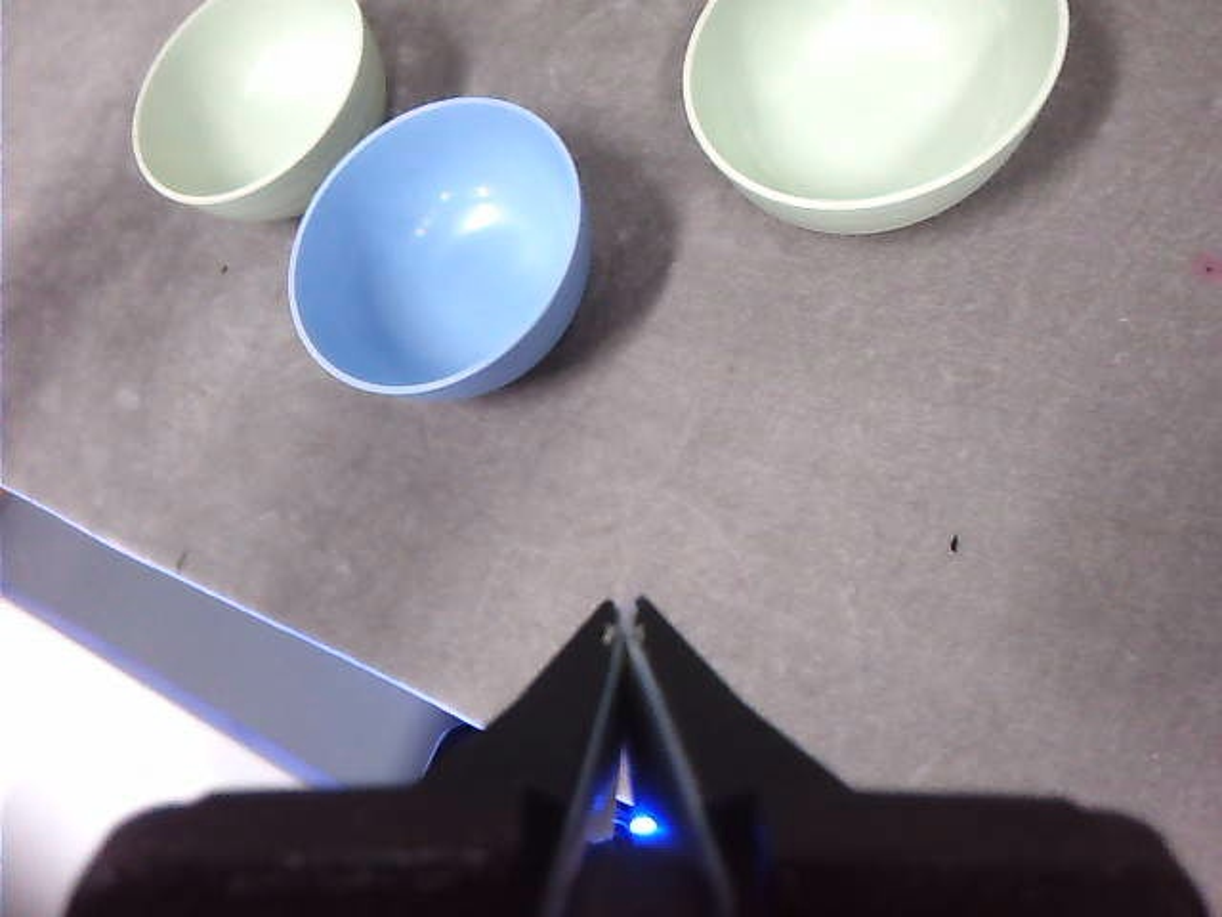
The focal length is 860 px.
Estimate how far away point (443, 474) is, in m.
0.39
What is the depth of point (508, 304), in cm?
39.9
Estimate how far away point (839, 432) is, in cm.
33.4
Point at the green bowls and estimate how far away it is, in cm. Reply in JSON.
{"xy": [258, 100], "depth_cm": 47.9}
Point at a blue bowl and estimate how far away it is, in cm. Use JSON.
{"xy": [436, 247], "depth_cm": 41.8}
